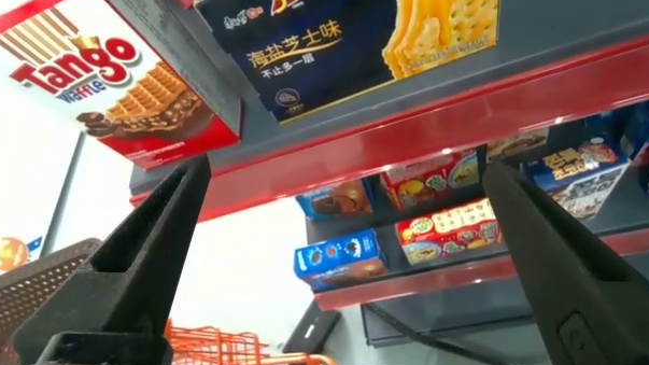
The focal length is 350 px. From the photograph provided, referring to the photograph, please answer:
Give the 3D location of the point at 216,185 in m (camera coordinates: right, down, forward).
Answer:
(-0.083, 0.002, 0.272)

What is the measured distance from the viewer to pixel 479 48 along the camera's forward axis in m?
0.22

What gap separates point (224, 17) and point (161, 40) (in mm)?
44

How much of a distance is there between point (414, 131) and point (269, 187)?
0.383 ft

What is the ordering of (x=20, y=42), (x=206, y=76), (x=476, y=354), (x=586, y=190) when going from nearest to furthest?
(x=20, y=42), (x=206, y=76), (x=586, y=190), (x=476, y=354)

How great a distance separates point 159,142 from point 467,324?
0.87m

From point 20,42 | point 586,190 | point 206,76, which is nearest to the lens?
point 20,42

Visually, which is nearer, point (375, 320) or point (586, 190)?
point (586, 190)

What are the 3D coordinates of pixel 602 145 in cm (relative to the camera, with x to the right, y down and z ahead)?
(31.5, -4.1, 40.4)

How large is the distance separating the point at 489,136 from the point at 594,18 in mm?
85

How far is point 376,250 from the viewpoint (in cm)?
51.0

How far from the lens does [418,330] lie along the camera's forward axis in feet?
2.94

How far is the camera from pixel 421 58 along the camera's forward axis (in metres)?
0.22

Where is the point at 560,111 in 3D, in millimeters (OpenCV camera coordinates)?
(152, -46, 230)

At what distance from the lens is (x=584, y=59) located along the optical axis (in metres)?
0.20

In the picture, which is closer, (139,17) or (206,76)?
(139,17)

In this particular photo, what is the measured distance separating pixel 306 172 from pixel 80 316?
0.20 meters

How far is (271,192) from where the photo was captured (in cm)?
28.0

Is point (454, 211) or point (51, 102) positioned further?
point (454, 211)

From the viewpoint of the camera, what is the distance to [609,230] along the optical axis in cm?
48.1

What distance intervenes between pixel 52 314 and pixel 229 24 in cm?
16.9

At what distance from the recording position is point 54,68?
20.0 cm

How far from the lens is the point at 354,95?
0.24 meters
